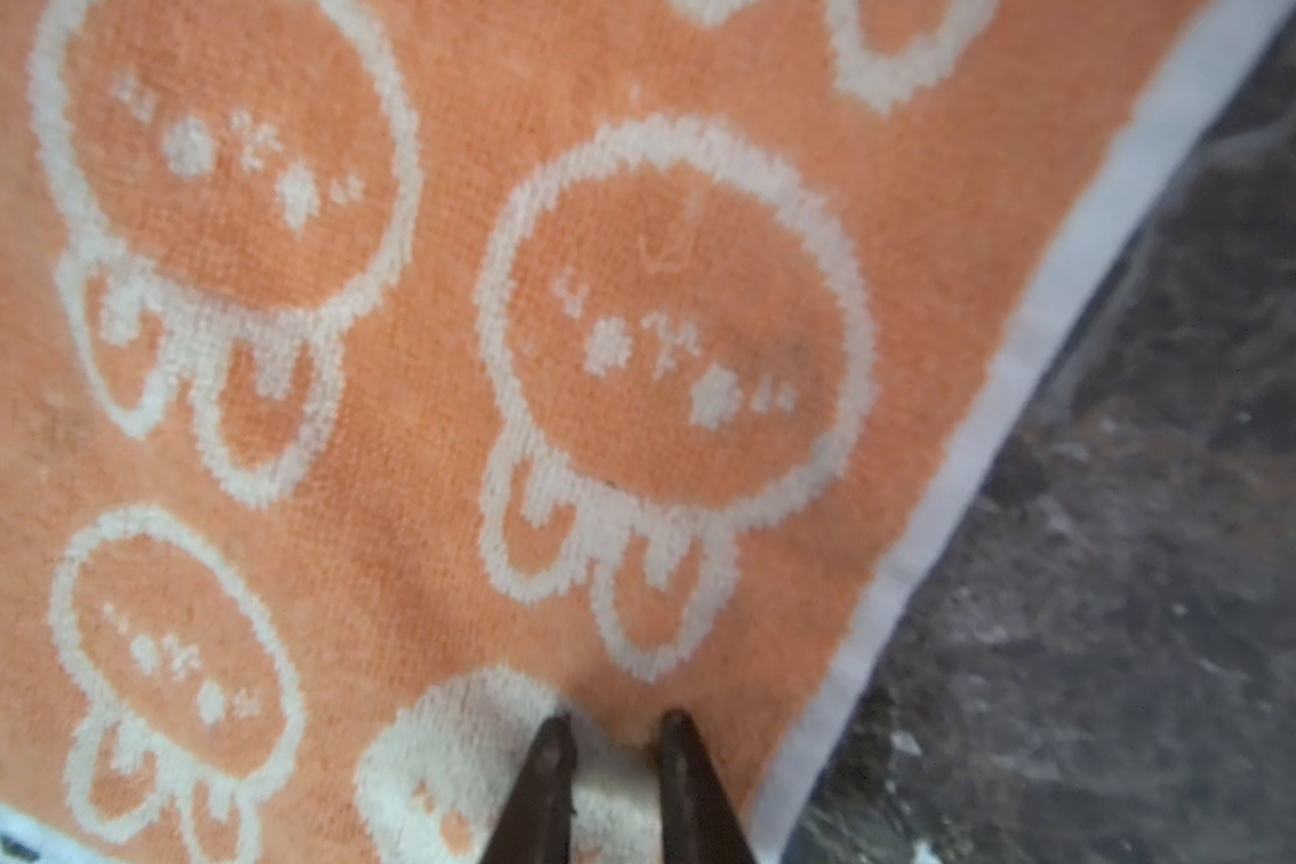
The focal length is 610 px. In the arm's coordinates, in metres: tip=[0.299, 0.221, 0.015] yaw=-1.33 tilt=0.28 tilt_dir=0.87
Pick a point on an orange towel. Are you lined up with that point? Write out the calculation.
Orange towel: at (428, 281)
Going straight down, the gripper lands at: (606, 751)
Error right in the picture ≈ -0.024 m
Error up in the picture ≈ 0.068 m
Picture right, in the arm's axes = (cos(yaw), sin(yaw)) = (cos(-1.33), sin(-1.33)) = (0.238, -0.971)
Picture up, in the arm's axes = (-sin(yaw), cos(yaw)) = (0.971, 0.238)
Move = error right · picture right + error up · picture up = -0.024 · (0.238, -0.971) + 0.068 · (0.971, 0.238) = (0.060, 0.039) m
New position = tip + move = (0.299, 0.221) + (0.060, 0.039) = (0.359, 0.260) m
Distance to move = √(0.060² + 0.039²) = 0.072 m
Lined up (within 0.02 m)? 0.072 ≥ 0.02, so no
